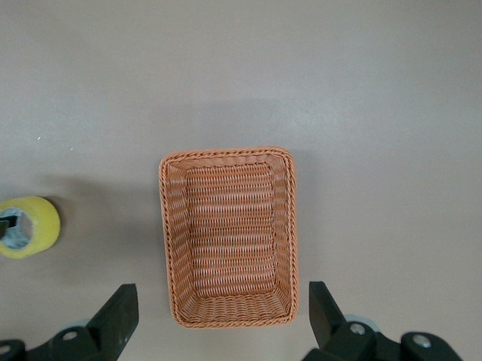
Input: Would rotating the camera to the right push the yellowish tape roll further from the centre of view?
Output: Yes
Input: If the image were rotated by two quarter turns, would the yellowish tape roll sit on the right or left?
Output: Right
